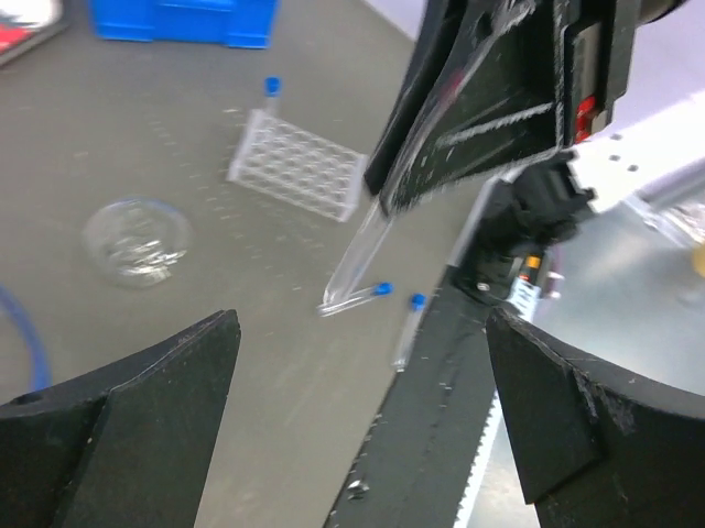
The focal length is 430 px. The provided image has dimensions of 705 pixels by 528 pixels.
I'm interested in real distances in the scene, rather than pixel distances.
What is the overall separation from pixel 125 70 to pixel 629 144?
20.31 inches

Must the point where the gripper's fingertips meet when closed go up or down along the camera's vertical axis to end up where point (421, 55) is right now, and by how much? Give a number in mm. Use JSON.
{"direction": "up", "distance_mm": 104}

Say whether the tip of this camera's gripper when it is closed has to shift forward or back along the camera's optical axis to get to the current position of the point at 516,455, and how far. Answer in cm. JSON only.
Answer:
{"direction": "back", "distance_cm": 3.0}

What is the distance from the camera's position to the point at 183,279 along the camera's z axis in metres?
0.40

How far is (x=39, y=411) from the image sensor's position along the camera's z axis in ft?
0.20

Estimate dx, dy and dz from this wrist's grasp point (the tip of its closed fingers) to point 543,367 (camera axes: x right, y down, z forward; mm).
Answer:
(43, 5, -49)

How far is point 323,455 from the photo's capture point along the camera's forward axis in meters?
0.39

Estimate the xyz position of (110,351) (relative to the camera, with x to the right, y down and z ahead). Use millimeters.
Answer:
(-205, 72, 353)

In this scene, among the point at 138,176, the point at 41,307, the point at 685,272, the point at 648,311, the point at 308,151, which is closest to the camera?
the point at 41,307

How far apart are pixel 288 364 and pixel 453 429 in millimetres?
186

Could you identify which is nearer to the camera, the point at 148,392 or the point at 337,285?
the point at 148,392

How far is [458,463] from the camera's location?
1.425 ft

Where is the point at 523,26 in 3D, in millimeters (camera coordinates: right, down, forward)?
(60, -86, 155)

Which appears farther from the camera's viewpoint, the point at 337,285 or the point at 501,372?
the point at 337,285

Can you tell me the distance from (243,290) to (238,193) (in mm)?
108

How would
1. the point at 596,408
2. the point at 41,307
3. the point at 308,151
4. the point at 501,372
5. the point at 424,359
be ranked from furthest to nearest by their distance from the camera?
the point at 308,151 > the point at 424,359 > the point at 41,307 > the point at 501,372 > the point at 596,408

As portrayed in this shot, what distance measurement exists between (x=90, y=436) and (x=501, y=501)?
0.47 metres

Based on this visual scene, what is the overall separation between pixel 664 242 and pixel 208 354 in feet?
2.76

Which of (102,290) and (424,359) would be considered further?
(424,359)

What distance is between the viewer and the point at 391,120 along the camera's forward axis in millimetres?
186

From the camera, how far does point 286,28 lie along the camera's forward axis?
570mm

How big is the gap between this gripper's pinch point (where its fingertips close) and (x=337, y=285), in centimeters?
30.0

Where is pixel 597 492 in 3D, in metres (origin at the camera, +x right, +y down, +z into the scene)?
(0.044, 0.042, 0.078)

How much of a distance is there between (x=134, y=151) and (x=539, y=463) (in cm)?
44.6

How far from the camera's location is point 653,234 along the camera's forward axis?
732mm

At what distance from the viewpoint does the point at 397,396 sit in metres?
0.44

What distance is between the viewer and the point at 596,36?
0.15m
